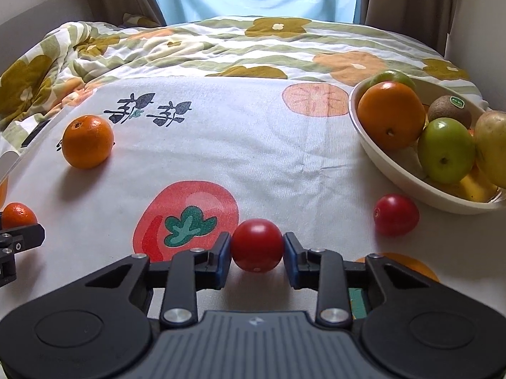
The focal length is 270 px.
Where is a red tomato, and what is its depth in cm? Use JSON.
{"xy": [257, 250], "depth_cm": 12.8}
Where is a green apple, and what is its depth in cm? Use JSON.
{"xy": [447, 150], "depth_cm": 16.7}
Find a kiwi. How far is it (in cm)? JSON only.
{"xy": [450, 109], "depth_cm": 21.2}
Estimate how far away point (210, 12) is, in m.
1.388
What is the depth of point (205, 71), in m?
0.795
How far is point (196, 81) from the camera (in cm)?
34.3
